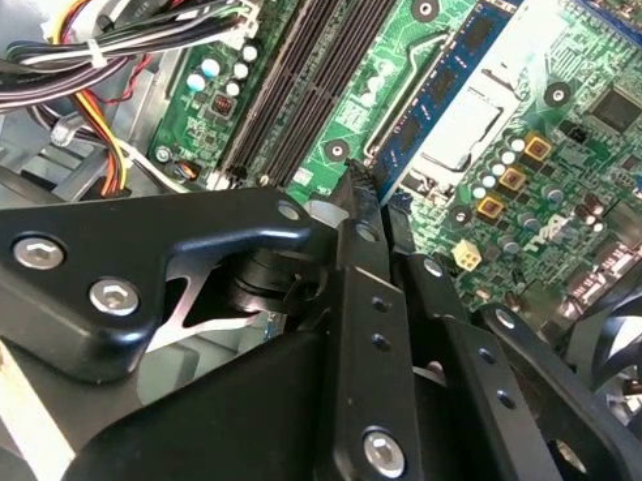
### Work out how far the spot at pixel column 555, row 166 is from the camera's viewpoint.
It's about 0.255 m away.

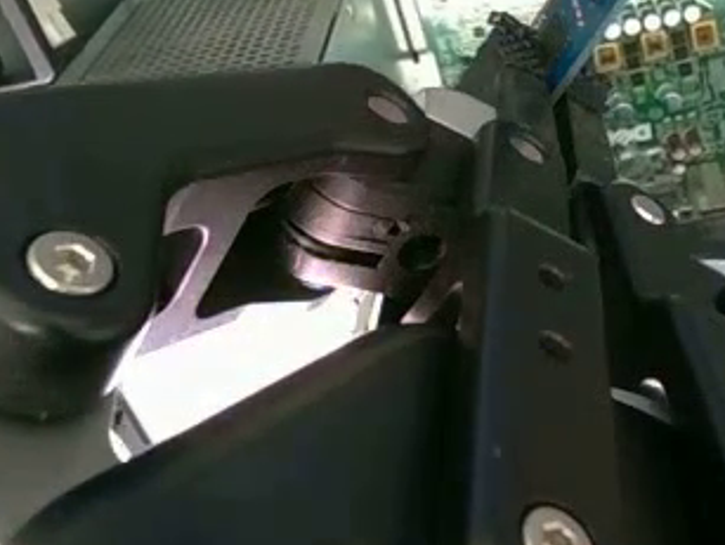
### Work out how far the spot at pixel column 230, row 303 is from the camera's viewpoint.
It's about 0.105 m away.

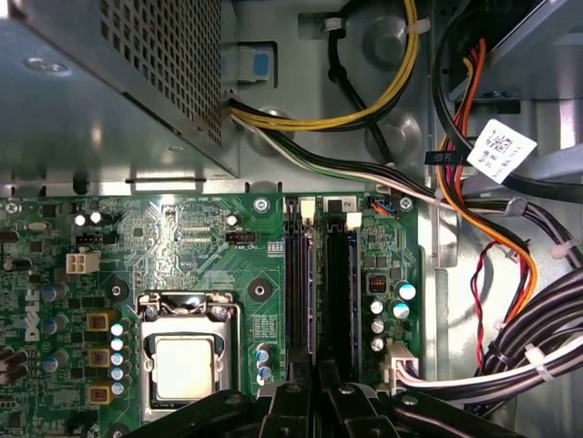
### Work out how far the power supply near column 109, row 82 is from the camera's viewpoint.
It's about 0.066 m away.

